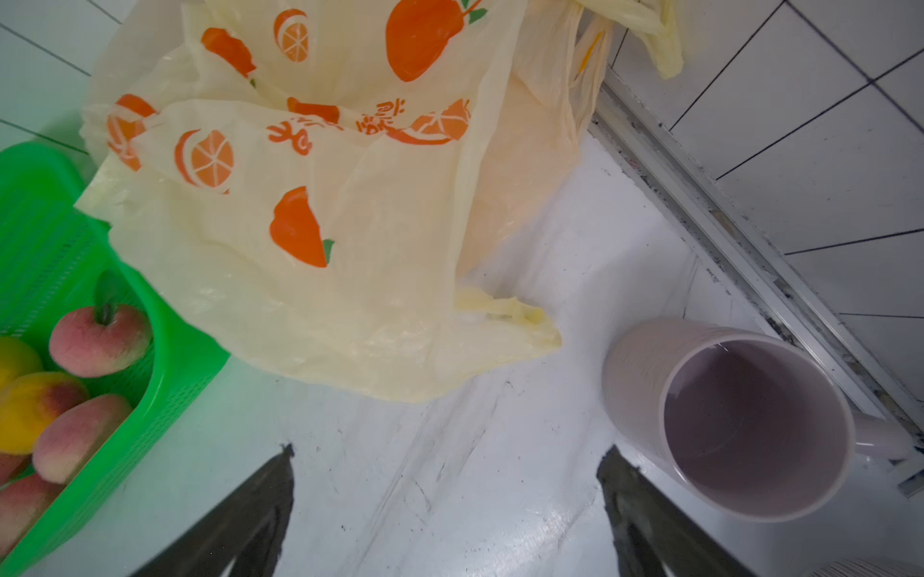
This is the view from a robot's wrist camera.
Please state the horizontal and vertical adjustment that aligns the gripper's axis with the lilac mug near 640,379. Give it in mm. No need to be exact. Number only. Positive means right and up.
[116, -47]
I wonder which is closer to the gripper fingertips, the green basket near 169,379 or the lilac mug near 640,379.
lilac mug
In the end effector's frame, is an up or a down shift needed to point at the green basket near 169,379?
down
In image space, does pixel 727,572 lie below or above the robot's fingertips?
below
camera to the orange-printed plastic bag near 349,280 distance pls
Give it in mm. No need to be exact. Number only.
172
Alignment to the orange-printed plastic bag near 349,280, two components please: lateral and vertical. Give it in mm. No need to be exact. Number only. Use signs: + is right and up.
[-55, 15]
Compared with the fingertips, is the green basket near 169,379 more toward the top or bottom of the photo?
top
